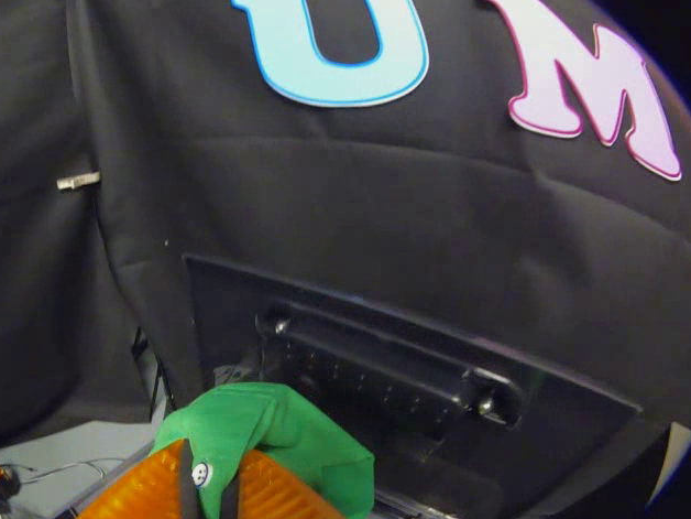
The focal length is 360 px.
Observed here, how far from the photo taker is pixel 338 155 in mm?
568

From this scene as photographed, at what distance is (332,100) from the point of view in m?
0.530

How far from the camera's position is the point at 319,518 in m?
0.076

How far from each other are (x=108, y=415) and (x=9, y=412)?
0.371 m

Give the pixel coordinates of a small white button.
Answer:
[200, 474]

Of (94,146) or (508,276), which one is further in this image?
(94,146)

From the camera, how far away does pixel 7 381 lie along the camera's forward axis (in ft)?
2.017

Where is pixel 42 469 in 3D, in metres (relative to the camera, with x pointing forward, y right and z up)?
(0.667, -0.928, -0.811)

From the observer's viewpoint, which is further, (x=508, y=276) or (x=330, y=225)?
(x=330, y=225)

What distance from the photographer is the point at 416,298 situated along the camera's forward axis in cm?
61.4

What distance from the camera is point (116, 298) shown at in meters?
0.878

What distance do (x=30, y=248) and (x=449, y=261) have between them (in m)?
0.922

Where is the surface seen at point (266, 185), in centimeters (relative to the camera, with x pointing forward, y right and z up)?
(63.2, -13.5, 15.4)

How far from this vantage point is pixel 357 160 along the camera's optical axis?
56.1cm

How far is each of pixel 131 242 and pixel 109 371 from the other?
536 mm

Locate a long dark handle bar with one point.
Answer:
(392, 365)

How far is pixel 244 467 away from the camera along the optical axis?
100mm

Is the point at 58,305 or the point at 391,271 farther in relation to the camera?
the point at 58,305

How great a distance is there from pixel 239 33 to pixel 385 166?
372 millimetres
